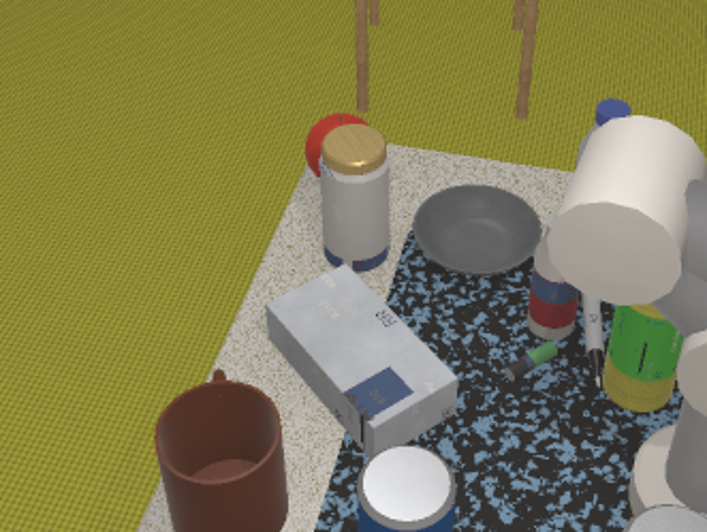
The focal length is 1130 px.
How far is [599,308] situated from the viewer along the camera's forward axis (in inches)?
40.09

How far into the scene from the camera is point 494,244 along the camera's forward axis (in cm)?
109.2

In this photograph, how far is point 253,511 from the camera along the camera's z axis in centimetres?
83.4

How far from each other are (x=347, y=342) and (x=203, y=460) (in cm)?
14.8

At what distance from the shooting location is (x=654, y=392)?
3.066 feet

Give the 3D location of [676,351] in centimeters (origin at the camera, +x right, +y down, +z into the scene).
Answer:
(25.9, 6.8, 90.5)

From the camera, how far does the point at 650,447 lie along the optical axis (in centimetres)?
88.5

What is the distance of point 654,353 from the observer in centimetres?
90.0

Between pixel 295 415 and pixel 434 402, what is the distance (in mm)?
120

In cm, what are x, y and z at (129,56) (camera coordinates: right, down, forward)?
(-57.0, -53.3, 286.7)

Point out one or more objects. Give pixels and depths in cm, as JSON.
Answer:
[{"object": "jar", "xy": [355, 197], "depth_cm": 100.1}, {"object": "marker", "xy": [592, 334], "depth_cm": 99.4}, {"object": "mug", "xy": [214, 449], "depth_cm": 91.3}, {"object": "bowl", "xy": [477, 229], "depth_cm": 110.7}]

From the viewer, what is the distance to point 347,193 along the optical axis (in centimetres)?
99.8

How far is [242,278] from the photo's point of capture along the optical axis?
7.558 feet
